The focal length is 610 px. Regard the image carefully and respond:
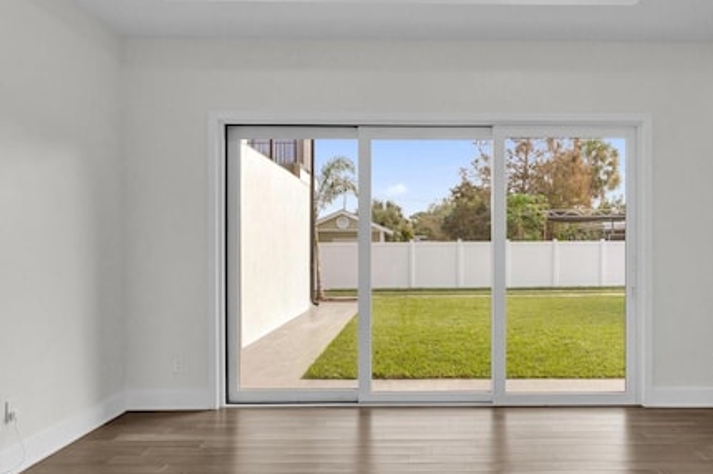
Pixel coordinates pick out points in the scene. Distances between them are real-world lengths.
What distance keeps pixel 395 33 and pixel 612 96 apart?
5.48ft

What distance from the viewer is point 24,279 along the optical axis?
11.5 ft

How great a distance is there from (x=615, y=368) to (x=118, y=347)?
12.1ft

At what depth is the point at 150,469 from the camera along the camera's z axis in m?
3.35

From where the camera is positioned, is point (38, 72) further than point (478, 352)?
No

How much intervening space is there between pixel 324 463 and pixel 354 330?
1.43m

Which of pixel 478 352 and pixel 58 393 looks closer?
pixel 58 393

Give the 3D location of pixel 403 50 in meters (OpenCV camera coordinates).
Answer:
(0.36, -1.37, 4.48)

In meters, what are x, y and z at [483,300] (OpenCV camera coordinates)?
(0.97, 0.49, 4.53)

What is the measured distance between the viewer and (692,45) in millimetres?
4319

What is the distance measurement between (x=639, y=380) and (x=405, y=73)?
9.49ft

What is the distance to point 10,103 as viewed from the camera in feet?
11.2

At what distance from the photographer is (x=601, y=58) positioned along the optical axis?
172 inches

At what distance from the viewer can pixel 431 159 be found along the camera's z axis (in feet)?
15.2

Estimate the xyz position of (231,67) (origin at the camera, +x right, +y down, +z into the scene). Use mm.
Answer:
(-902, -1246, 4607)

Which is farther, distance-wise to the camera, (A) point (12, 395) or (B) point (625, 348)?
(B) point (625, 348)

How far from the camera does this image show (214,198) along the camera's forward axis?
181 inches

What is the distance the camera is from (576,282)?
446 cm

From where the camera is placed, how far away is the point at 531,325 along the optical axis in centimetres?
450

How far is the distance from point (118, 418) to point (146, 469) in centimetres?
119

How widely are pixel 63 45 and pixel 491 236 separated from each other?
10.2 ft
